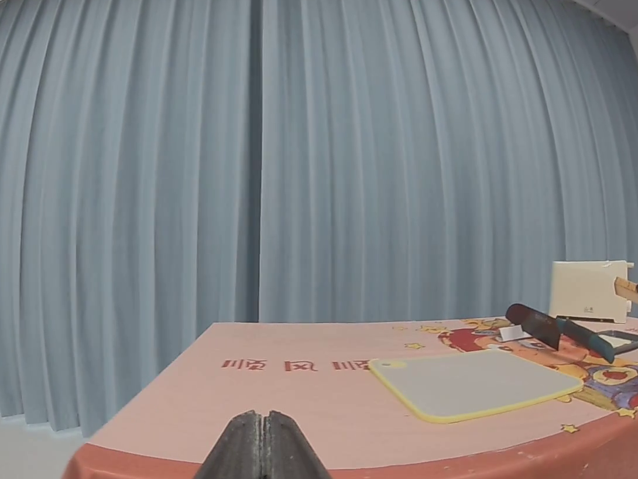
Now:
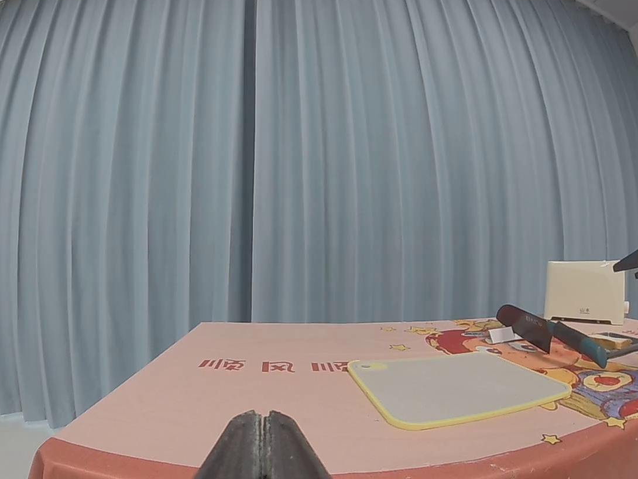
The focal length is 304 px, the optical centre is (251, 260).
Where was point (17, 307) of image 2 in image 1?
[21, 307]
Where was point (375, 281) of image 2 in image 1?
[381, 281]
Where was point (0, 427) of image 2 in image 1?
[1, 430]
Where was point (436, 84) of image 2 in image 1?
[440, 85]
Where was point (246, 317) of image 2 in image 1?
[254, 317]
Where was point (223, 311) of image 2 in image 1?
[230, 312]
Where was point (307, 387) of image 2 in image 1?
[331, 385]
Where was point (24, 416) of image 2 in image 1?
[25, 418]
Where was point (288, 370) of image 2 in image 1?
[311, 369]
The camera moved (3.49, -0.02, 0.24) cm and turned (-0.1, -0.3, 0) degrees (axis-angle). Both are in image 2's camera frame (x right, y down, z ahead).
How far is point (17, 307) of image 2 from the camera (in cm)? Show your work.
Match in image 1: (21, 307)
Lens distortion: too large to triangulate
Depth by eye: about 133.5 cm
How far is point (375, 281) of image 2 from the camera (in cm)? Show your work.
Match in image 1: (381, 281)
Lens distortion: small
Corrected for the turn = (381, 281) rotated by (0.1, 0.3, 0) degrees = (383, 281)
Disparity in x = 383 - 375 = 8 px, too small to triangulate
Depth by eye: about 120.9 cm
